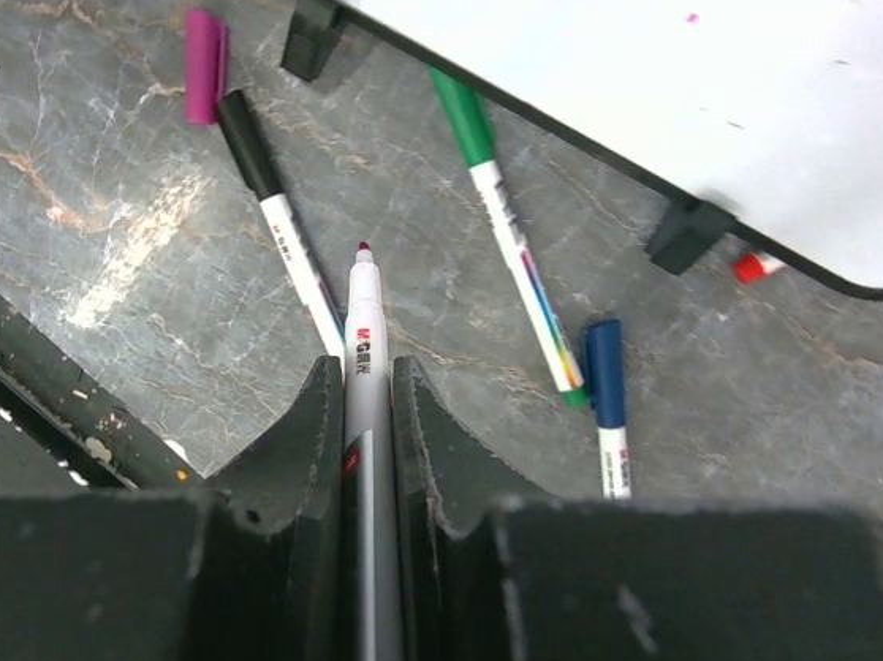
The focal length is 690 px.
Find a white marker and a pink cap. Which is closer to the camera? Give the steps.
White marker: at (366, 470), depth ≈ 11.1 cm
Pink cap: at (208, 45), depth ≈ 25.6 cm
Comparison: 11.1 < 25.6
Closer to the camera: white marker
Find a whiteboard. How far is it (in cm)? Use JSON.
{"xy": [799, 56], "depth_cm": 18.6}
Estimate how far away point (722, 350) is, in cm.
26.5
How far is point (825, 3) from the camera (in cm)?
17.4
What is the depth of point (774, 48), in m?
0.187
